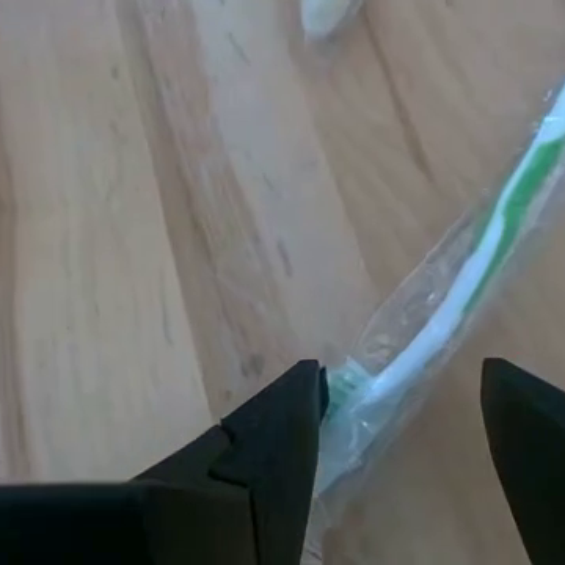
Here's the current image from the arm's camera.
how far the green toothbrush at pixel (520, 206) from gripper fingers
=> 5.8 cm.
